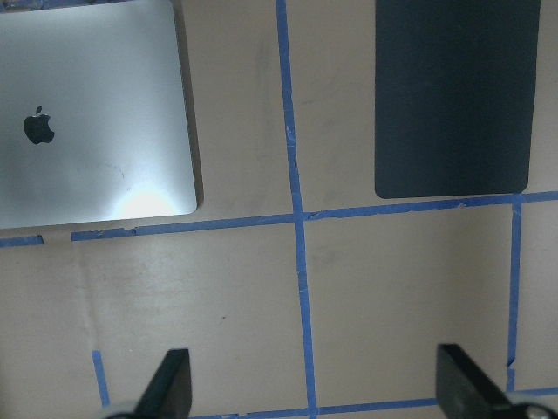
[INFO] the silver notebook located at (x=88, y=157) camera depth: 42 cm
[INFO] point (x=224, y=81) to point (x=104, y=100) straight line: 12 cm
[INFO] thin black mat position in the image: (x=453, y=97)
